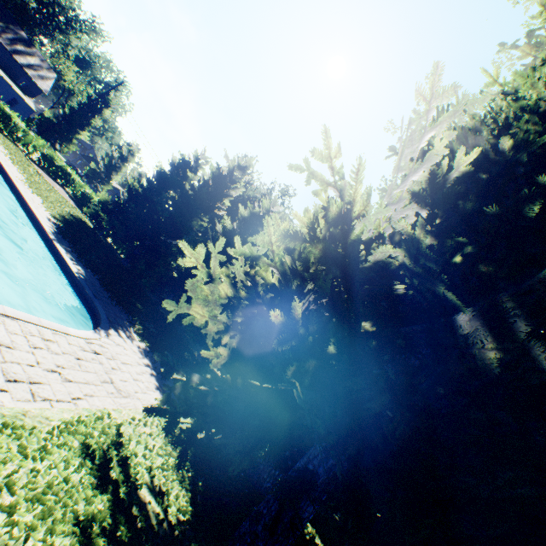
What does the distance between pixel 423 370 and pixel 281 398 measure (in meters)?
2.89

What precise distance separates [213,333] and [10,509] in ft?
12.1

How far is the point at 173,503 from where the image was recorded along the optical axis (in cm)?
521

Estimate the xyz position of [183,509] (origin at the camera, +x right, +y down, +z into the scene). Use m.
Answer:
(-1.74, 4.61, 5.32)

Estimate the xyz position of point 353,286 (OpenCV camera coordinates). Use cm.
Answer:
(129, 21, 438)

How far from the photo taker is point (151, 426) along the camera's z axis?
6.76 m

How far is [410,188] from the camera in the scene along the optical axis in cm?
539

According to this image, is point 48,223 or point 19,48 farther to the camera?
point 19,48

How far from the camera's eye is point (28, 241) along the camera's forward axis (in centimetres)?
1216

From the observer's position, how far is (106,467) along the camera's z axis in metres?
4.55

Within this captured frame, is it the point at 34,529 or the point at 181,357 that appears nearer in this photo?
the point at 34,529

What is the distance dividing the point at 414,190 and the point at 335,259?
2.80 m

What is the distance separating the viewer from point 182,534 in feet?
16.0

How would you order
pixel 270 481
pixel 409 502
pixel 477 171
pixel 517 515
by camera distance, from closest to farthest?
pixel 409 502
pixel 517 515
pixel 477 171
pixel 270 481

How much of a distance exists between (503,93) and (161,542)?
613 inches

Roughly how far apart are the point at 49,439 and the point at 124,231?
19.6m

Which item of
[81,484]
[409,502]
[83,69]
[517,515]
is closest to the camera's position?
[409,502]

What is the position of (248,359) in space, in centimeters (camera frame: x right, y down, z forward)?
(-57, 205, 645)

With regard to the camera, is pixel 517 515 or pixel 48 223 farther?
pixel 48 223

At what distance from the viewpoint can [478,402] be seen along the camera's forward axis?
12.0 ft

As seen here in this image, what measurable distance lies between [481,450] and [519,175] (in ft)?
20.0

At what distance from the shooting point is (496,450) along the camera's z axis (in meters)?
3.74

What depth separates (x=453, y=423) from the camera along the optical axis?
4.11 meters
